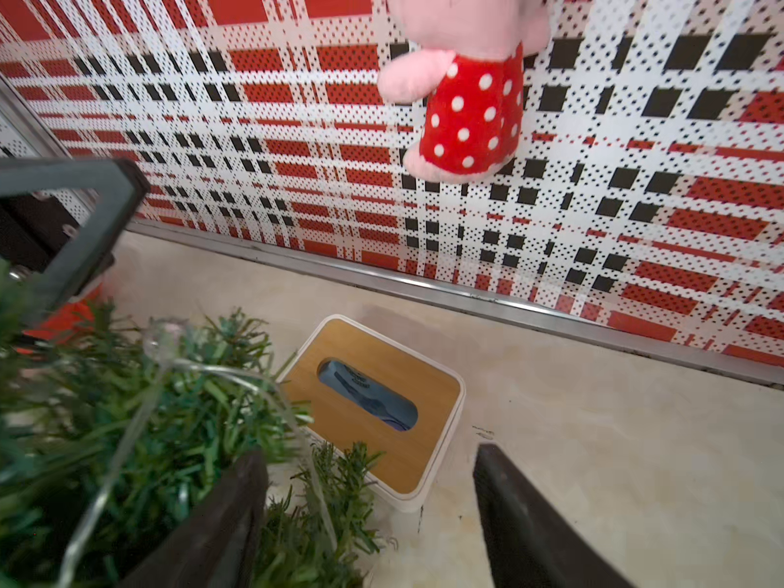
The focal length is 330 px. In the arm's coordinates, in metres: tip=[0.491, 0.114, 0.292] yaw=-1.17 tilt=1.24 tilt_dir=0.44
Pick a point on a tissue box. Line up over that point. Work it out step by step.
Tissue box: at (370, 402)
Where the gripper would land: (403, 584)
Gap right in the image ≈ -0.021 m
Gap up in the image ≈ 0.126 m
Image right, in the arm's axes = (cos(yaw), sin(yaw)) = (cos(-1.17), sin(-1.17)) = (0.390, -0.921)
Image up, in the arm's axes = (-sin(yaw), cos(yaw)) = (0.921, 0.390)
Move = gap right * image right + gap up * image up = -0.021 * (0.390, -0.921) + 0.126 * (0.921, 0.390) = (0.108, 0.068) m
New position = tip + move = (0.491, 0.114) + (0.108, 0.068) = (0.599, 0.182) m
Length of the move = sqrt(0.108^2 + 0.068^2) = 0.128 m
Lined up before moving (within 0.02 m)? 0.128 >= 0.02, so no
